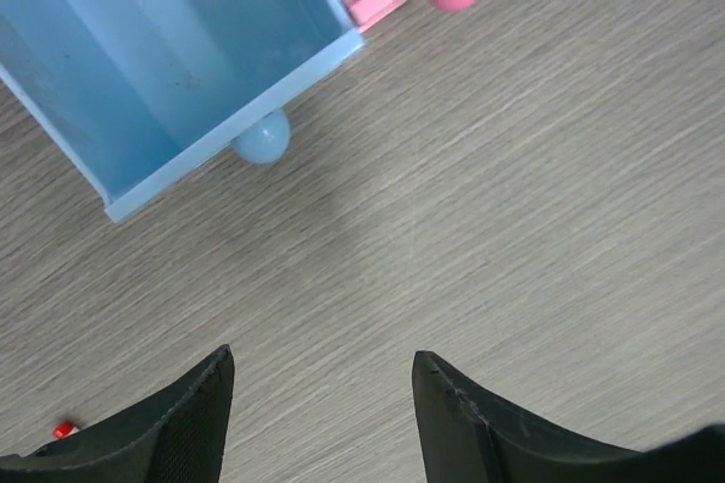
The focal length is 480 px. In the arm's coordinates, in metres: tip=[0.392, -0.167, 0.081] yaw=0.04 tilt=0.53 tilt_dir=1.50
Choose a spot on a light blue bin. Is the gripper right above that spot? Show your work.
Light blue bin: pixel (140, 85)
Spot straight below the gripper: (319, 286)
Error right in the image ≈ -0.065 m
Error up in the image ≈ 0.081 m
Image right, in the arm's axes = (cos(yaw), sin(yaw)) = (cos(0.04), sin(0.04)) = (0.999, 0.040)
Image up, in the arm's axes = (-sin(yaw), cos(yaw)) = (-0.040, 0.999)
Move = error right * image right + error up * image up = -0.065 * (0.999, 0.040) + 0.081 * (-0.040, 0.999) = (-0.068, 0.078) m
New position = tip + move = (0.392, -0.167) + (-0.068, 0.078) = (0.324, -0.089) m
Distance to move = sqrt((-0.068)^2 + 0.078^2) = 0.103 m
Lined up (within 0.02 m)? 0.103 >= 0.02, so no
